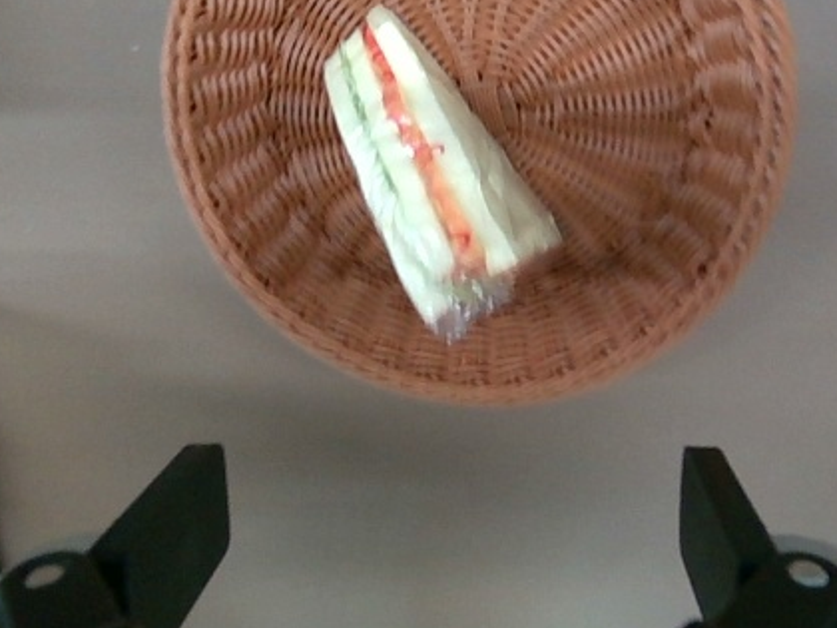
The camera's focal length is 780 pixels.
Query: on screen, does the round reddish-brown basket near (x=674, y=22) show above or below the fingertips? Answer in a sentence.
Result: The round reddish-brown basket near (x=674, y=22) appears above the fingertips in the shot.
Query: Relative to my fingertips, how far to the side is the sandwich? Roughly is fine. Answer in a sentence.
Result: The lateral move that lines the hand up with the sandwich is 21 mm to the left.
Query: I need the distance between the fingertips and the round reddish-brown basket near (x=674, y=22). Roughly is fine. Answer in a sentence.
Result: Measured from the fingertips, the round reddish-brown basket is 273 mm away.
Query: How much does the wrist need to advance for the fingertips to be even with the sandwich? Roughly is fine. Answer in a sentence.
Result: The axial distance from the jaws to the sandwich is 168 mm.
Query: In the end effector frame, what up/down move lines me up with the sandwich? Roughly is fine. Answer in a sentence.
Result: From the hand camera's perspective, the sandwich is offset from the gripper centerline by 41 mm up.
